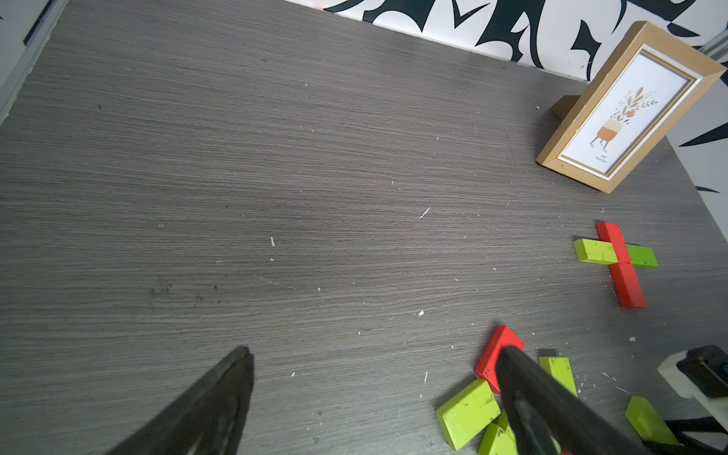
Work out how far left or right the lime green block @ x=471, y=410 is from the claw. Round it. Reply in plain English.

Just about 10 cm right.

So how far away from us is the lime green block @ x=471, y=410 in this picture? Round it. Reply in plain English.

The camera is 25 cm from the lime green block @ x=471, y=410.

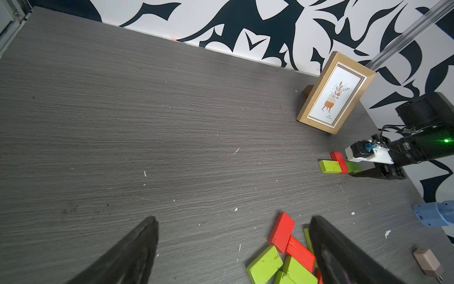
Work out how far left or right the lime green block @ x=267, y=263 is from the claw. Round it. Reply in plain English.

Just about 6 cm right.

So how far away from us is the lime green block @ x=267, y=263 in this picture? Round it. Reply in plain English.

The camera is 27 cm from the lime green block @ x=267, y=263.

